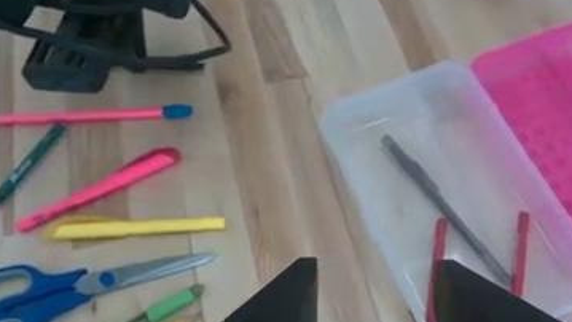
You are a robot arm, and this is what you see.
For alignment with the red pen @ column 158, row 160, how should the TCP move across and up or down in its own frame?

Left: 14.9 cm / down: 7.0 cm.

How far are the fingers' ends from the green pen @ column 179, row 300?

About 29.8 cm.

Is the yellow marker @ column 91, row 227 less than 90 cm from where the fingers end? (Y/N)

Y.

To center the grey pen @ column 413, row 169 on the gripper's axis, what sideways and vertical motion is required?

Right: 5.9 cm / down: 7.7 cm.

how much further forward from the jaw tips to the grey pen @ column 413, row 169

About 30.8 cm.

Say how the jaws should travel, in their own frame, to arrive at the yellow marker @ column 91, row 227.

Left: 19.3 cm / down: 11.0 cm / forward: 26.7 cm.

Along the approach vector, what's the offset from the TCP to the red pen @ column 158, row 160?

About 30.9 cm.

